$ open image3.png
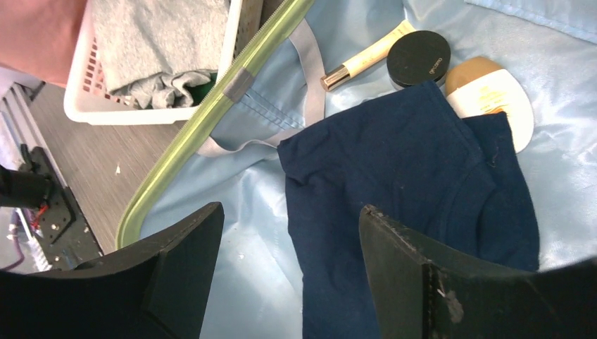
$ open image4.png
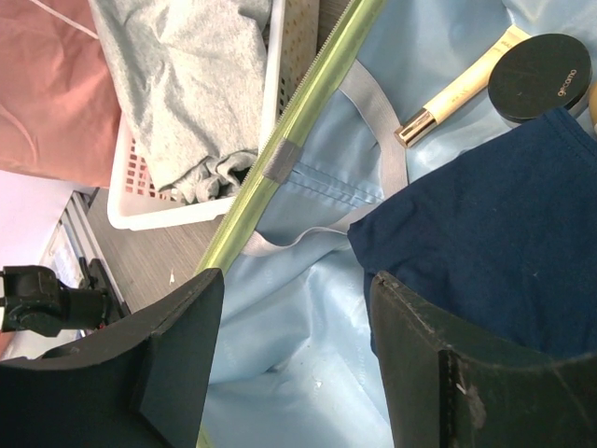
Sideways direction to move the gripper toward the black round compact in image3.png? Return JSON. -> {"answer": "right"}
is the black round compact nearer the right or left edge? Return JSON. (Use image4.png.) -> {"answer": "right"}
